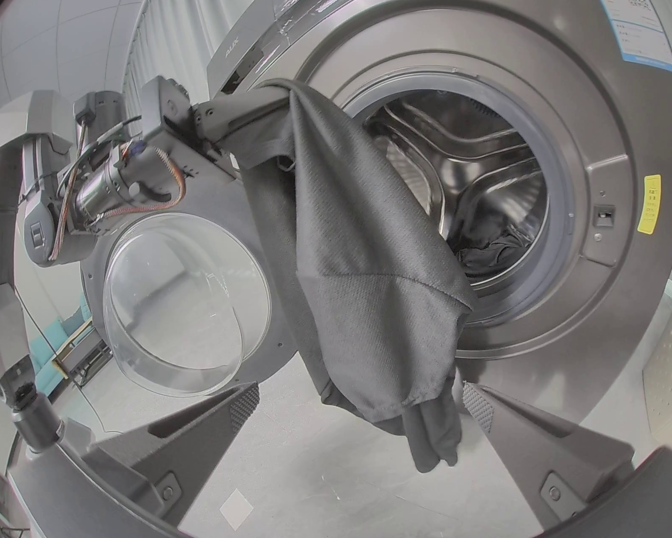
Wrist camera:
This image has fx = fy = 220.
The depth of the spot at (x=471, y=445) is 12.8 inches.
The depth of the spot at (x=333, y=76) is 7.9 inches.
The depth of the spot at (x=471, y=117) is 13.4 inches.
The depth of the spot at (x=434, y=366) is 6.8 inches.
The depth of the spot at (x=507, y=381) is 10.5 inches.
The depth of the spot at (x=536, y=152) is 5.0 inches.
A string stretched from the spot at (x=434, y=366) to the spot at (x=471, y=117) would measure 18.3 inches.
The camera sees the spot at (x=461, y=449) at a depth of 12.9 inches.
